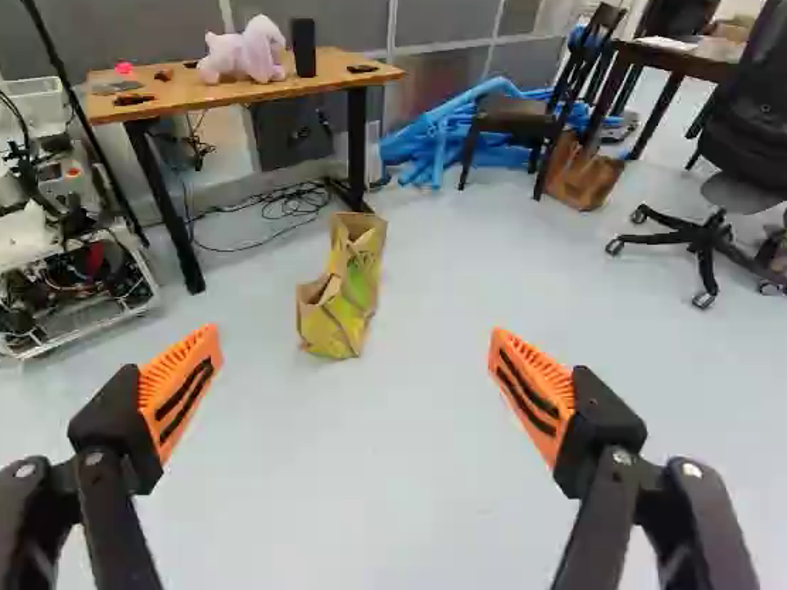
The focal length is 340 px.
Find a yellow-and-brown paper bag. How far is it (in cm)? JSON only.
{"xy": [344, 290], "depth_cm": 107.7}
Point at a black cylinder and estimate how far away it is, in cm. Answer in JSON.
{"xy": [303, 48], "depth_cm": 111.9}
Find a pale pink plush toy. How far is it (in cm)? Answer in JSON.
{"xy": [244, 54], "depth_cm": 107.2}
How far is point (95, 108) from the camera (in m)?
0.927
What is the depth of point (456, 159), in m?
2.252
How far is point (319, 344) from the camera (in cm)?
108.5
